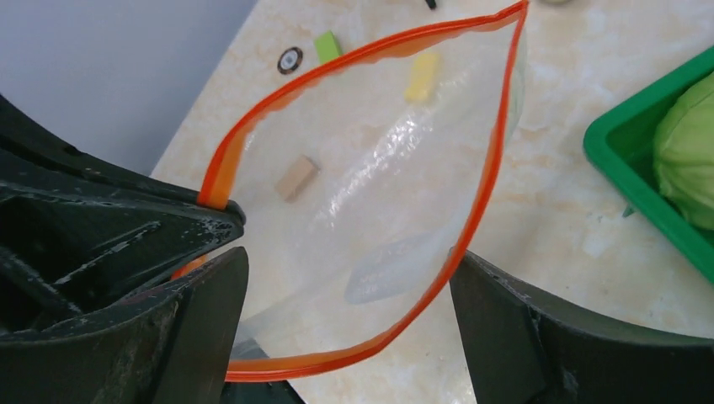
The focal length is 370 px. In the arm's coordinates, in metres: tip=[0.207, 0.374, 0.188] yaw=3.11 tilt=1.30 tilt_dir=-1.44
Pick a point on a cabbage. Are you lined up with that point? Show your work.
Cabbage: at (685, 160)
Spot straight below the gripper: (454, 302)
Error right in the picture ~ 0.145 m
Error up in the picture ~ 0.056 m
Picture right, in the arm's axes = (cos(yaw), sin(yaw)) = (cos(3.11), sin(3.11)) = (-1.000, 0.032)
Picture up, in the arm's axes = (-sin(yaw), cos(yaw)) = (-0.032, -1.000)
Move = error right * picture right + error up * picture up = 0.145 * (-1.000, 0.032) + 0.056 * (-0.032, -1.000) = (-0.147, -0.051) m
New position = tip + move = (0.207, 0.374) + (-0.147, -0.051) = (0.060, 0.323) m
Distance to move = sqrt((-0.147)**2 + (-0.051)**2) = 0.156 m
Lined up (within 0.02 m)? 0.156 >= 0.02, so no
